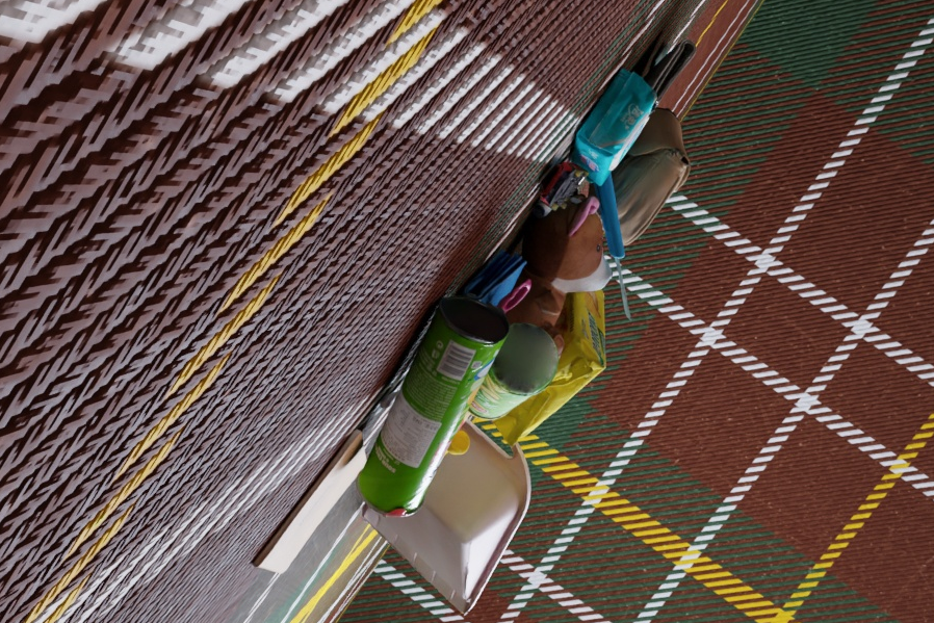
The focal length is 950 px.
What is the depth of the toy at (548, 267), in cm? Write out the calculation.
Edge pixels: (591, 198), (558, 348)
Actual size across the line of sight ~ 17.7 cm
Size in pixels = sqrt((591 - 558)**2 + (348 - 198)**2) = 154 px
Depth = focal length * actual size / size in pixels = 950 * 17.7 / 154 = 109.2 cm
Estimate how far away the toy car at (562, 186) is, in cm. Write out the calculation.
Edge pixels: (576, 165), (548, 212)
Actual size across the line of sight ~ 5.6 cm
Size in pixels = sqrt((576 - 548)**2 + (212 - 165)**2) = 55 px
Depth = focal length * actual size / size in pixels = 950 * 5.6 / 55 = 96.7 cm
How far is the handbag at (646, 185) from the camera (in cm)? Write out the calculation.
Edge pixels: (666, 109), (626, 245)
Actual size across the line of sight ~ 17.9 cm
Size in pixels = sqrt((666 - 626)**2 + (245 - 109)**2) = 142 px
Depth = focal length * actual size / size in pixels = 950 * 17.9 / 142 = 119.8 cm
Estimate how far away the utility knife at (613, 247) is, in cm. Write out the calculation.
Edge pixels: (603, 181), (627, 320)
Actual size across the line of sight ~ 16.2 cm
Size in pixels = sqrt((627 - 603)**2 + (320 - 181)**2) = 141 px
Depth = focal length * actual size / size in pixels = 950 * 16.2 / 141 = 109.1 cm
